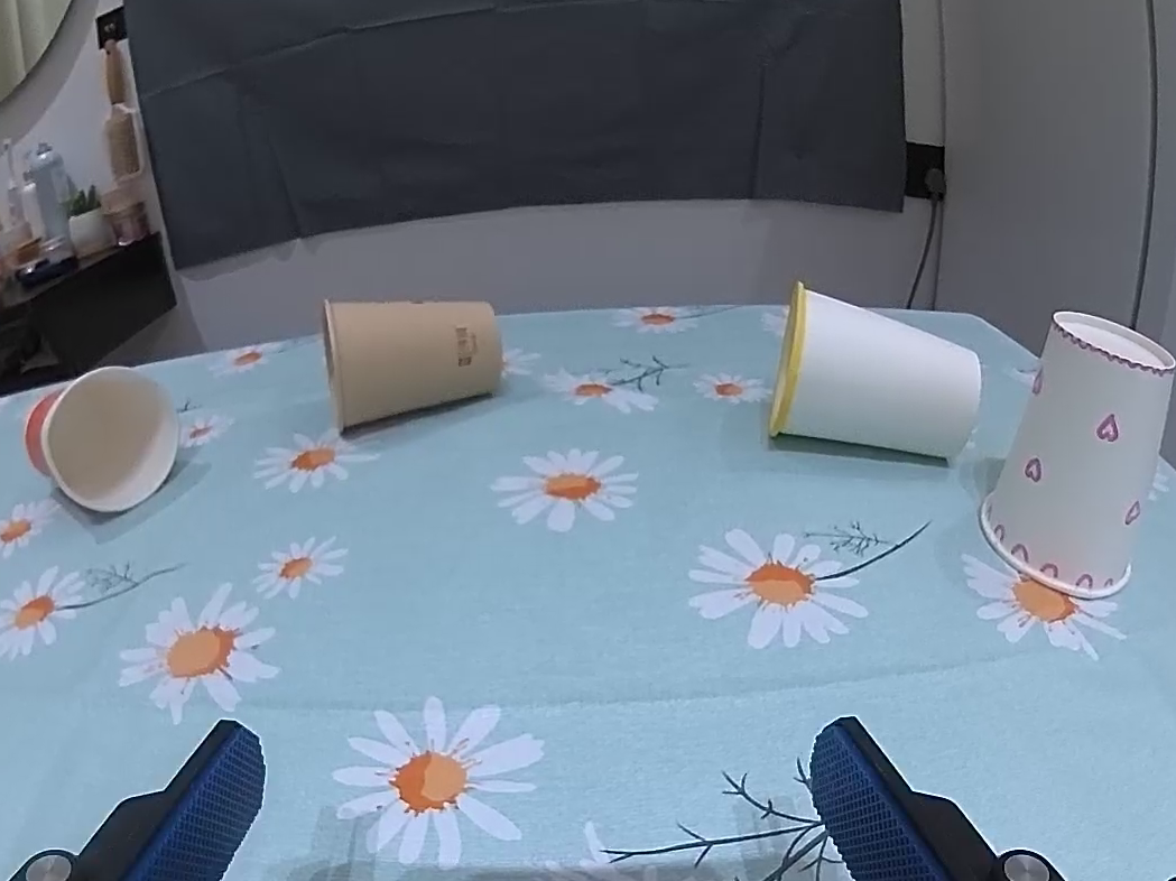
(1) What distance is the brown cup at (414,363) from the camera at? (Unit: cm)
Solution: That's 33 centimetres.
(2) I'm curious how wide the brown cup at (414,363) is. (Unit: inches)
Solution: 2 inches or so.
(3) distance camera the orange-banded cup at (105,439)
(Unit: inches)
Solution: Depth: 12 inches.
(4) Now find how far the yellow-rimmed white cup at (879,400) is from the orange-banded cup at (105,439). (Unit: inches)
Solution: They're about 14 inches apart.
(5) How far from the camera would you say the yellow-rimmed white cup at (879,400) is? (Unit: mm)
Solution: Maybe 264 millimetres.
